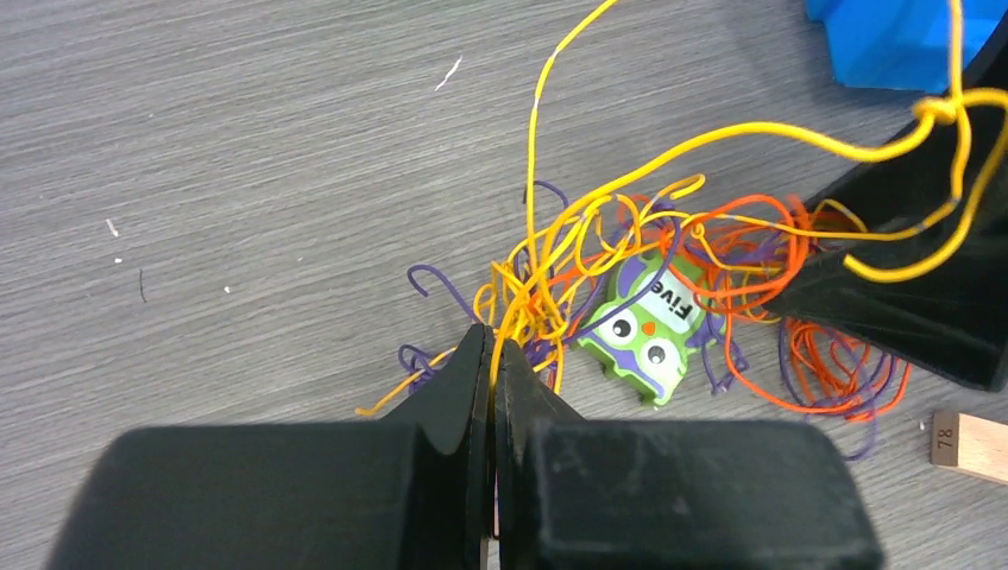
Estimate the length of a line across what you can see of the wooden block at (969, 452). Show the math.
Physical span ≈ 2.5 cm
Endpoints: (964, 472), (979, 418)
Apparent span = √((979 - 964)² + (472 - 418)²) = 56 px
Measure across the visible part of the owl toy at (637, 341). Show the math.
Physical span ≈ 5.3 cm
Endpoints: (613, 375), (680, 281)
Apparent span = √((680 - 613)² + (375 - 281)²) = 115 px
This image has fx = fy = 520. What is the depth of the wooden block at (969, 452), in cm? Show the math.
Depth = focal length · physical span / apparent span = 520 · 2.5 / 56 = 23.2 cm
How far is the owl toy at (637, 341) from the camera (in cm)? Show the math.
Depth = focal length · physical span / apparent span = 520 · 5.3 / 115 = 24.0 cm
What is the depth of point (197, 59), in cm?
27.5
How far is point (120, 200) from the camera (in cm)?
25.3
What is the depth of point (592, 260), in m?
0.25
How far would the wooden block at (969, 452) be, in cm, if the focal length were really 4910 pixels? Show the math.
Depth = focal length · physical span / apparent span = 4910 · 2.5 / 56 = 219.2 cm
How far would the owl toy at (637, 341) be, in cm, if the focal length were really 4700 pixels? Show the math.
Depth = focal length · physical span / apparent span = 4700 · 5.3 / 115 = 216.6 cm
